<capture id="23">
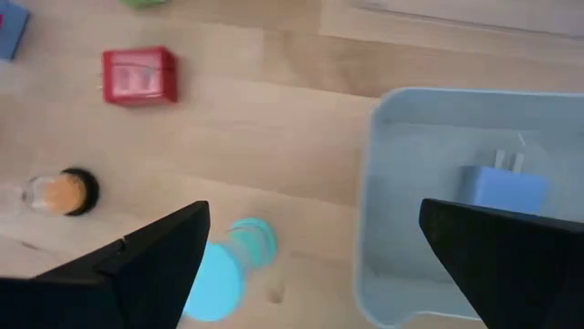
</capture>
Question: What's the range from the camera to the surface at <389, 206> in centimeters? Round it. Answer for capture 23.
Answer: 24cm.

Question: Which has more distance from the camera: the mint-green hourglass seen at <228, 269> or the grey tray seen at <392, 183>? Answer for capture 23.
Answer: The grey tray.

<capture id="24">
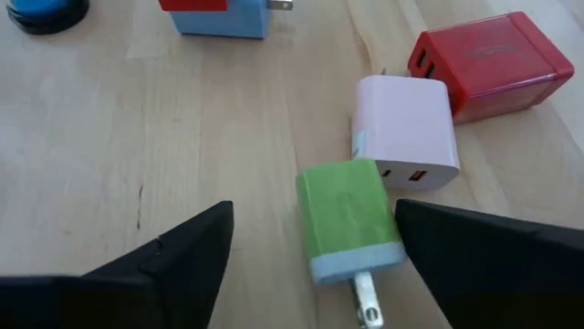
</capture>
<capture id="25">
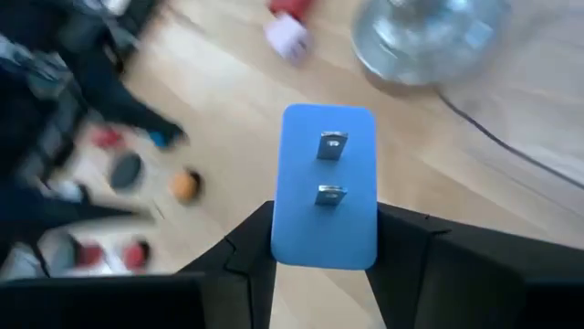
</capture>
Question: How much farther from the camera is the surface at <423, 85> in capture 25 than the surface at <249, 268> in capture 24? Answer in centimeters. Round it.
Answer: 17cm.

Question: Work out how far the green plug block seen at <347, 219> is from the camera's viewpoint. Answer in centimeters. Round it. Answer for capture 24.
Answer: 10cm.

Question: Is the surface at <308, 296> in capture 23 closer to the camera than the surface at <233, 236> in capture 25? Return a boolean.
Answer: False

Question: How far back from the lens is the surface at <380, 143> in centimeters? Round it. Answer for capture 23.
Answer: 24cm.

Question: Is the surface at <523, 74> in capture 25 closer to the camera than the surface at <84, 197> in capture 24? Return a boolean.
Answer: False

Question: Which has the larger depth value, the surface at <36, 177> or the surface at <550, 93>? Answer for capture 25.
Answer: The surface at <550, 93>.

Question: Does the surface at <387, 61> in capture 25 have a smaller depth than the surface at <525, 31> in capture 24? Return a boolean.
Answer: False

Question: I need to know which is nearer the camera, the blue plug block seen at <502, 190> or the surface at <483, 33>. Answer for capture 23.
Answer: The blue plug block seen at <502, 190>.

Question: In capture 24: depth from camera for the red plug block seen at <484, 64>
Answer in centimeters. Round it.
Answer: 14cm.

